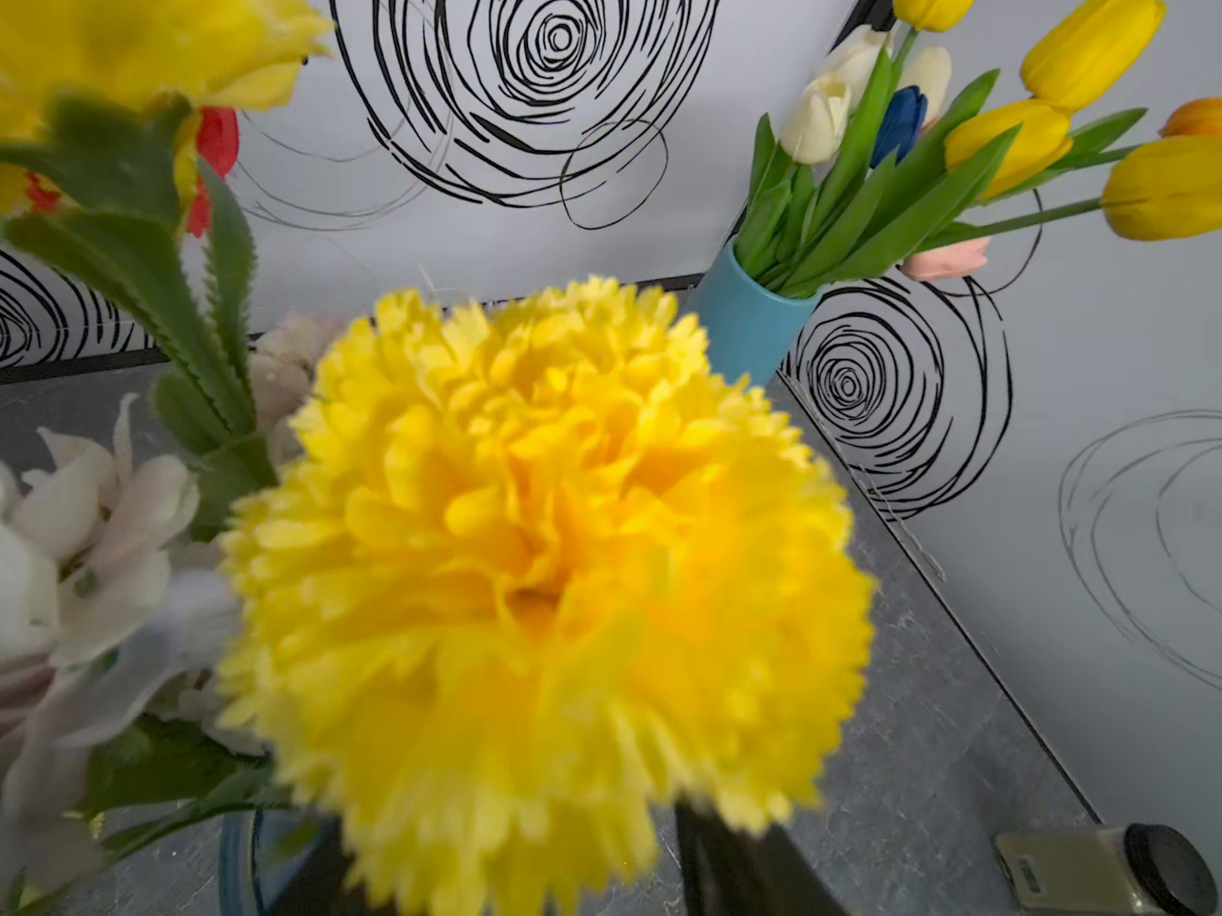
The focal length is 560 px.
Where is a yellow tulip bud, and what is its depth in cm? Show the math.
Pixel: (1095, 44)
Endpoints: (1067, 17), (1123, 73)
Apparent size = sqrt((1123 - 1067)^2 + (73 - 17)^2) = 79 px
True size ≈ 3.2 cm
Depth = focal length * true size / apparent size = 560 * 3.2 / 79 = 22.7 cm
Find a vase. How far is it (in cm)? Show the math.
Pixel: (749, 320)
Endpoints: (696, 288), (787, 349)
Apparent size = sqrt((787 - 696)^2 + (349 - 288)^2) = 110 px
True size ≈ 7.4 cm
Depth = focal length * true size / apparent size = 560 * 7.4 / 110 = 37.7 cm
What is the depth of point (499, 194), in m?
0.54
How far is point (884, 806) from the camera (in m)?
0.41
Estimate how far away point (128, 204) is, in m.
0.08
